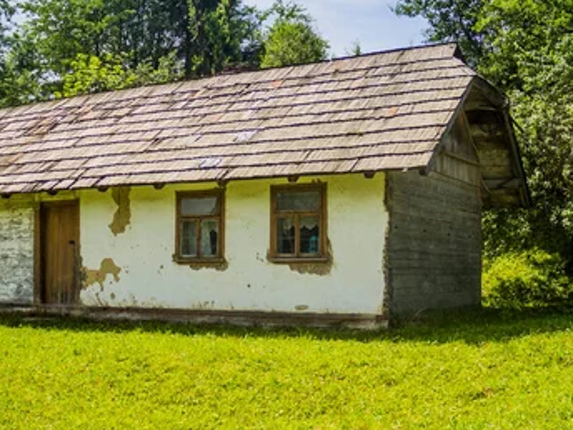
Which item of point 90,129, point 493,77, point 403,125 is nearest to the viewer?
point 403,125

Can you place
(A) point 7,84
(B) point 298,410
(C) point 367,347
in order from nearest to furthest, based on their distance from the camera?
(B) point 298,410 → (C) point 367,347 → (A) point 7,84

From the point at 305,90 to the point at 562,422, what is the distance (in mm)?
9666

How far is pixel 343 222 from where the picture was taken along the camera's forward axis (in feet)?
41.8

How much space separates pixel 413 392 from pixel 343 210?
4654 mm

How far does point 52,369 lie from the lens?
1038cm

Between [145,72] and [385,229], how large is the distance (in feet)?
86.2

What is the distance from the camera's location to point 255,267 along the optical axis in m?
13.5

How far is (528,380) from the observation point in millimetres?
8832

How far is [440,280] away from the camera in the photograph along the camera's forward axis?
1462 centimetres

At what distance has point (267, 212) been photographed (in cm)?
1348

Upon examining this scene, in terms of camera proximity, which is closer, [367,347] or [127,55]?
[367,347]

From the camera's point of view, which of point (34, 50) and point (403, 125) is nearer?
point (403, 125)

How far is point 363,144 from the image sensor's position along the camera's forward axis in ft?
41.2

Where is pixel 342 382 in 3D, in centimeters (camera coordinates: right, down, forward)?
(66, 199, 906)

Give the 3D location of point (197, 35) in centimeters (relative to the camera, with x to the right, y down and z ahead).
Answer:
(-511, -1029, 4353)

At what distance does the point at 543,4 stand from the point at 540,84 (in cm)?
666

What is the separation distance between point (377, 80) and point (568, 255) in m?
7.52

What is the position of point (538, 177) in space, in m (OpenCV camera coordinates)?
(5.68, -0.84, 17.01)

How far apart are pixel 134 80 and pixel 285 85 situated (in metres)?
19.4

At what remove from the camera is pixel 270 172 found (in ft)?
41.9

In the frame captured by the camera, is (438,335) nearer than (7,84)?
Yes

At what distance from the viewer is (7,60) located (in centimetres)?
4223
